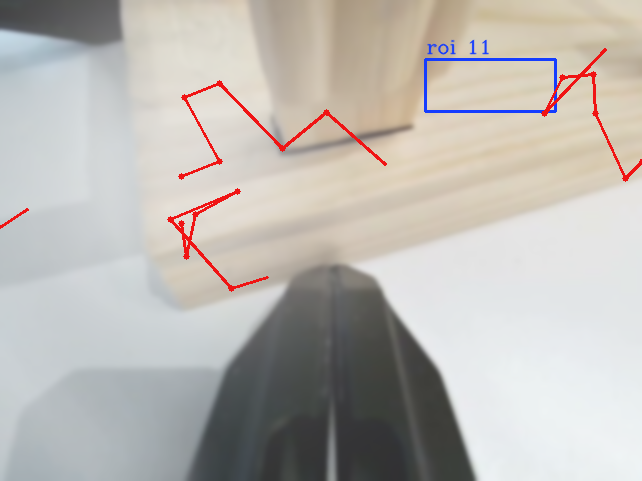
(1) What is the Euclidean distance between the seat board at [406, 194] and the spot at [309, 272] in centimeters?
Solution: 3.2 cm
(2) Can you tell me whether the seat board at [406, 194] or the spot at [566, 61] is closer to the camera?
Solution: the seat board at [406, 194]
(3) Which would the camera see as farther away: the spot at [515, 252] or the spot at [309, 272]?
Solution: the spot at [515, 252]
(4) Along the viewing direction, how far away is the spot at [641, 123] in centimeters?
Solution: 10.5 cm
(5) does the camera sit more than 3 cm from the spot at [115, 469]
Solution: yes
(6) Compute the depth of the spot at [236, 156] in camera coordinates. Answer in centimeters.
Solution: 9.0 cm
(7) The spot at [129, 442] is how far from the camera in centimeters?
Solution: 7.5 cm
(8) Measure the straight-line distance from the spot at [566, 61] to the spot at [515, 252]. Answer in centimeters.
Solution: 7.1 cm
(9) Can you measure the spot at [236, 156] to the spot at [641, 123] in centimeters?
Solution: 12.3 cm
